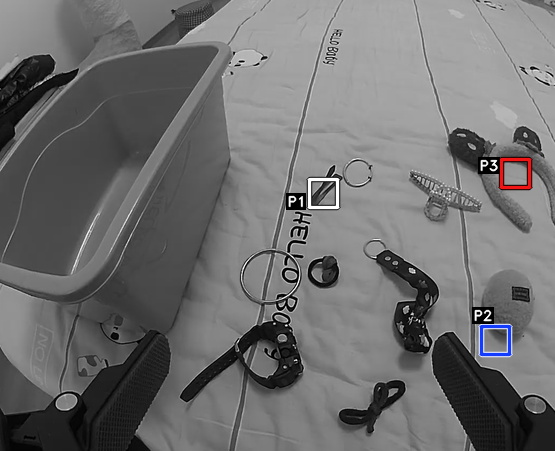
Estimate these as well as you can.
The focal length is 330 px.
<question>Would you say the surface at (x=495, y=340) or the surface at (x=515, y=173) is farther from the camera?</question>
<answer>the surface at (x=515, y=173)</answer>
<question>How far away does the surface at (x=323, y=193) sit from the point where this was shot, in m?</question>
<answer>0.449 m</answer>
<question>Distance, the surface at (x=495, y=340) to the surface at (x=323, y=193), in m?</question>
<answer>0.296 m</answer>
